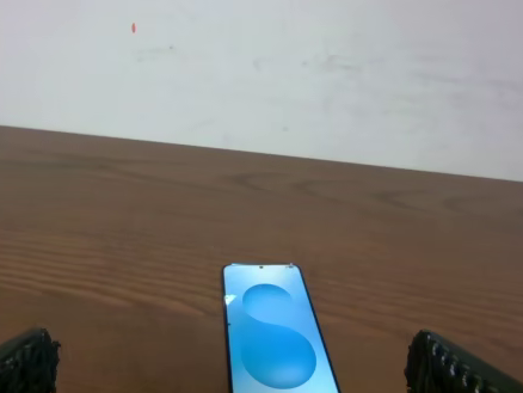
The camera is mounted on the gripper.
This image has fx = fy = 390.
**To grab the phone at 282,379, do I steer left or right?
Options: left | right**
right

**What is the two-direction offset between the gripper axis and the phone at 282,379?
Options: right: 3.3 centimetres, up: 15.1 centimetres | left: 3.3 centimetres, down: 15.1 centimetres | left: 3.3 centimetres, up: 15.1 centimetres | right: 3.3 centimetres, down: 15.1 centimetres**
right: 3.3 centimetres, down: 15.1 centimetres

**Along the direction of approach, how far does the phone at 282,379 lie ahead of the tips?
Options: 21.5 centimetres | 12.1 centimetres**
12.1 centimetres

